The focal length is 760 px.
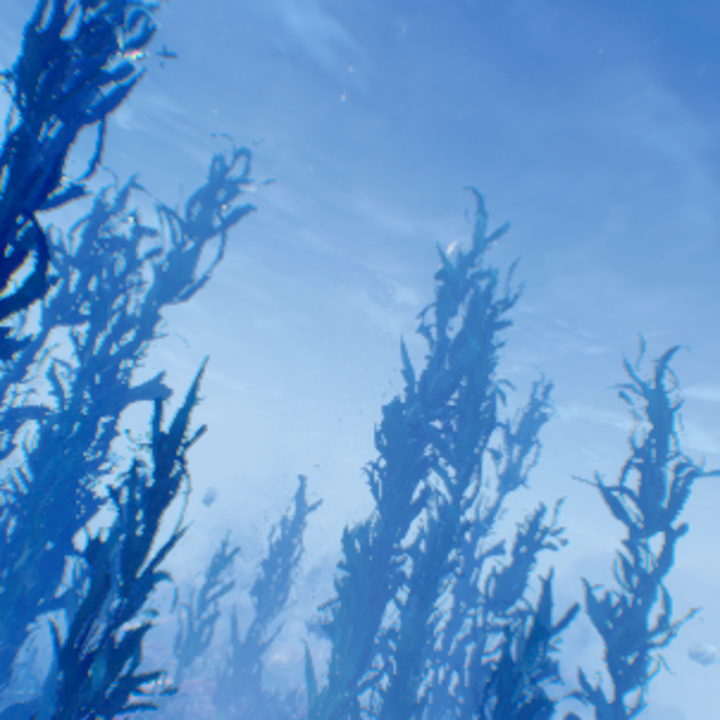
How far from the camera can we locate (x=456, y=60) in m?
13.6

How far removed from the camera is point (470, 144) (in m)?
15.7

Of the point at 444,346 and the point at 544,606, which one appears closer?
the point at 544,606

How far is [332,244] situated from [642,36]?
12336 millimetres

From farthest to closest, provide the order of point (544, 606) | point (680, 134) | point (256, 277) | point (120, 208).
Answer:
point (256, 277) → point (680, 134) → point (120, 208) → point (544, 606)

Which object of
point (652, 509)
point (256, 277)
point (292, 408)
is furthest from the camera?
point (292, 408)

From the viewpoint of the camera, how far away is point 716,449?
96.7 feet

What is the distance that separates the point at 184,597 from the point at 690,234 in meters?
17.5

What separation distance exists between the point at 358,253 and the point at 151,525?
18.1 m

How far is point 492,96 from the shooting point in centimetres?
1414

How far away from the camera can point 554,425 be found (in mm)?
33995

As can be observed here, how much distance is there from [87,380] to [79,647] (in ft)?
13.3

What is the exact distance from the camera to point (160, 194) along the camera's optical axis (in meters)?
23.6

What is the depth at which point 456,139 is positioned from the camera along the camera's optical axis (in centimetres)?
1577

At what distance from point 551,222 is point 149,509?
46.1 feet

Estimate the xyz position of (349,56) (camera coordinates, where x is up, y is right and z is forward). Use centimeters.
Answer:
(546, -18, 1444)

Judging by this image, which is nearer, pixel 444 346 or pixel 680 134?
pixel 444 346

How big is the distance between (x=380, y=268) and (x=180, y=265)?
1422 cm

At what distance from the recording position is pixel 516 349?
86.1ft

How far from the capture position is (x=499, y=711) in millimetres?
6203

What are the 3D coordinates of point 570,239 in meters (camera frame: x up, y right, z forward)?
(2.72, 4.92, 17.98)

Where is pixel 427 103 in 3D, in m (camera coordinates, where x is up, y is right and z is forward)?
(4.80, 1.31, 14.98)

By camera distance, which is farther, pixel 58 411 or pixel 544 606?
pixel 58 411
